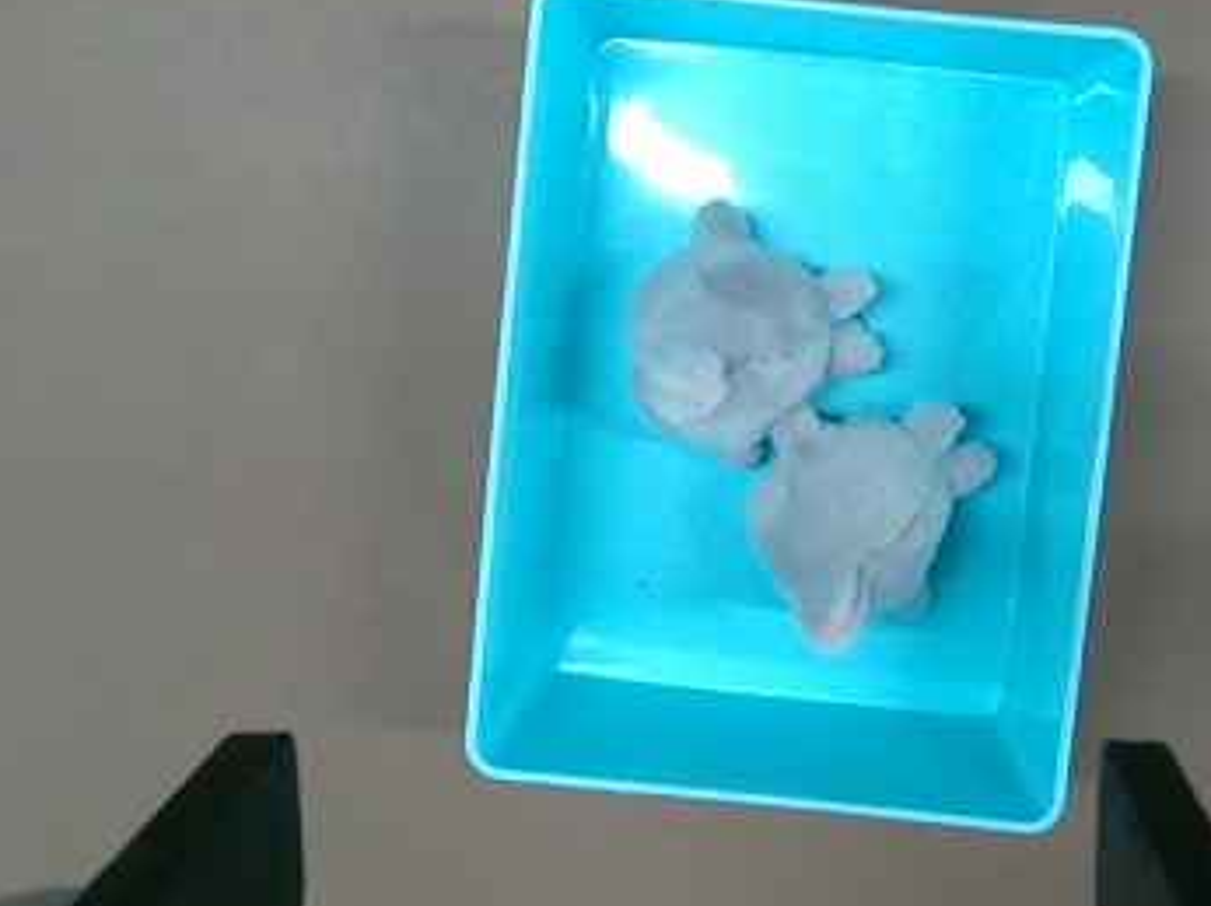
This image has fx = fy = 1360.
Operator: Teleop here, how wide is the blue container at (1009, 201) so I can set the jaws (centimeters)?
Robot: Roughly 24.6 centimeters.
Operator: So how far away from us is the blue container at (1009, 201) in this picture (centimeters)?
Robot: Roughly 63.0 centimeters.
